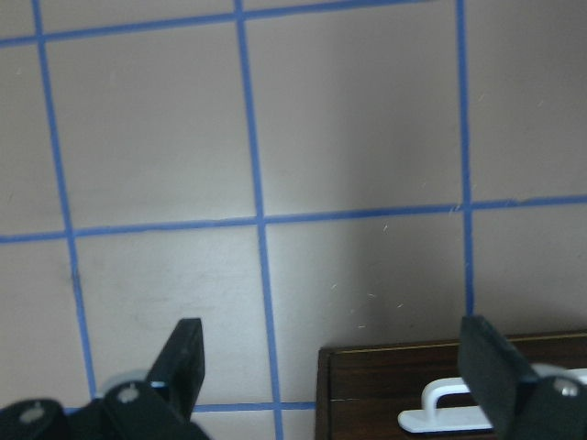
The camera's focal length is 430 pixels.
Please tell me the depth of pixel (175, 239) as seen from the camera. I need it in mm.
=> Roughly 516 mm.
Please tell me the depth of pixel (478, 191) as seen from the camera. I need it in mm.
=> Roughly 485 mm.
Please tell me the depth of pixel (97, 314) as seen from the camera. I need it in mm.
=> Roughly 535 mm.
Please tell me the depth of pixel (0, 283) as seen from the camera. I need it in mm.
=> Roughly 538 mm.
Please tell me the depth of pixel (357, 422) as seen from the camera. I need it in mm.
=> Roughly 397 mm.
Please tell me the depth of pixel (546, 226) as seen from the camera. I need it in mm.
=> Roughly 485 mm.
